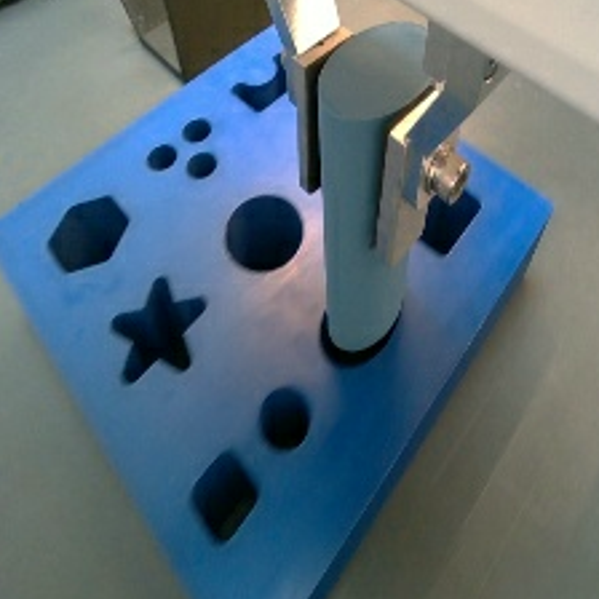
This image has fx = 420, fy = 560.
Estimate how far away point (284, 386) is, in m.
0.187
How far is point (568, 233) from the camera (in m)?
0.292
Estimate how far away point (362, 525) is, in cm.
17.6
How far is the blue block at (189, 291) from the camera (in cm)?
21.9
